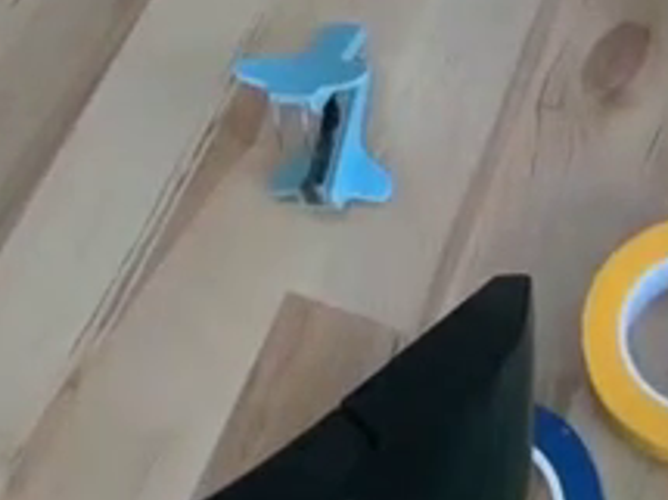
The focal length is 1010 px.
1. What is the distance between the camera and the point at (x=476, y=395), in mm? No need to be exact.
around 77 mm
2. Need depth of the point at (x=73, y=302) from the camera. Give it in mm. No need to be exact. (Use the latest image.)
around 326 mm
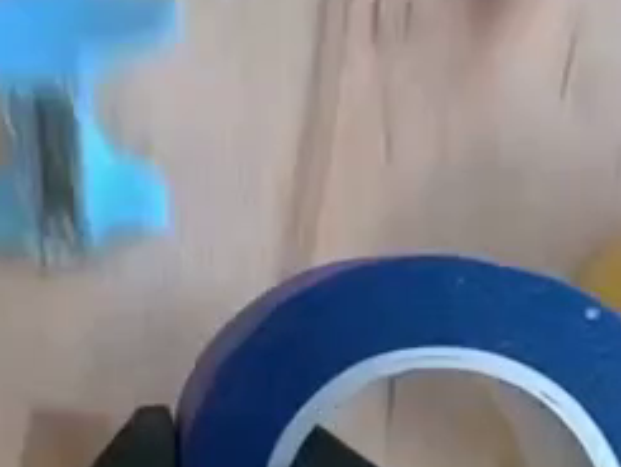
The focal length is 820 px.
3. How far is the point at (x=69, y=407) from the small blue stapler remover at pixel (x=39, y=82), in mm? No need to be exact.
around 62 mm
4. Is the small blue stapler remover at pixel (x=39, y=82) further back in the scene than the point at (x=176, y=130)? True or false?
false
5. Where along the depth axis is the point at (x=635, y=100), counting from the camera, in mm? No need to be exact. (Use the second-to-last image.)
around 299 mm
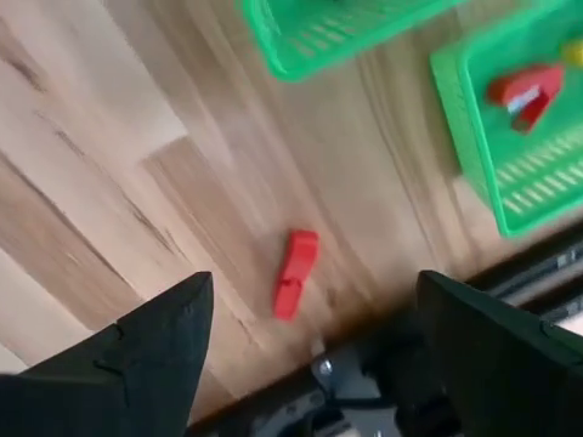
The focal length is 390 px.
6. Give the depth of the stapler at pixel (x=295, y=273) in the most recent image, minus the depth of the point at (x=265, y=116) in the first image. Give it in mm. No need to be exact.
-54 mm
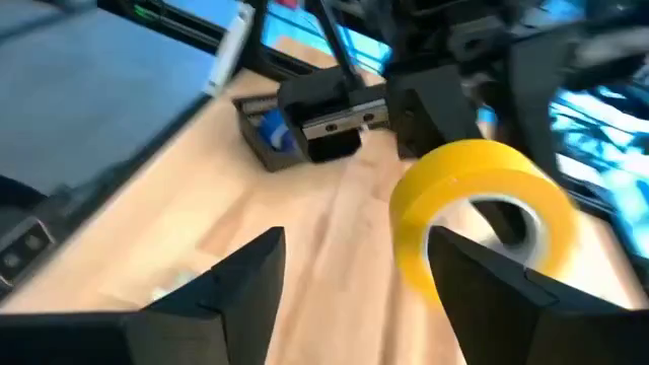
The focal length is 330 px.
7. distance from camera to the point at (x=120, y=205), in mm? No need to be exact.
around 343 mm
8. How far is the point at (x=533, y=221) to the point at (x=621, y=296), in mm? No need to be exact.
around 540 mm
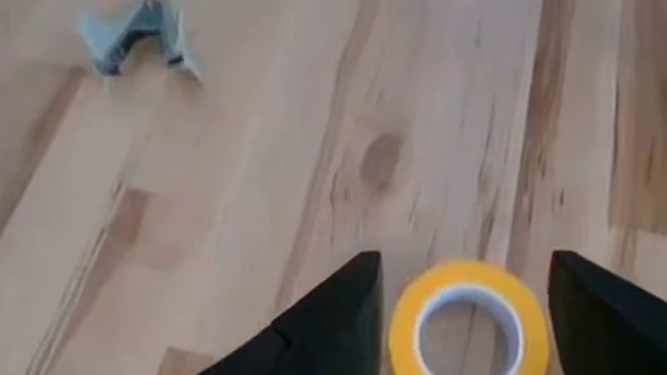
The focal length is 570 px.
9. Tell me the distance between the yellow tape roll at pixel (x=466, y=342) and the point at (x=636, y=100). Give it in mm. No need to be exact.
around 153 mm
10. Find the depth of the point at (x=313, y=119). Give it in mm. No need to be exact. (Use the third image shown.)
around 238 mm
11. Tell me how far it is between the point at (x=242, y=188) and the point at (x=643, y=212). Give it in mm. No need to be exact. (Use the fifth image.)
around 189 mm
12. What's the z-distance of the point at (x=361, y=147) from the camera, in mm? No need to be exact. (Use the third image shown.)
around 252 mm
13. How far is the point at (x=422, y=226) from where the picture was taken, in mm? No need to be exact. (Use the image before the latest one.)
around 120 mm
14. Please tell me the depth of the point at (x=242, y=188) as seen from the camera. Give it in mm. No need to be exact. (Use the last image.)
around 275 mm
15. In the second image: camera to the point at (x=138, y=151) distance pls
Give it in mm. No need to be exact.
around 147 mm
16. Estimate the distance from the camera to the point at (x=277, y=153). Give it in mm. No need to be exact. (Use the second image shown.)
around 154 mm
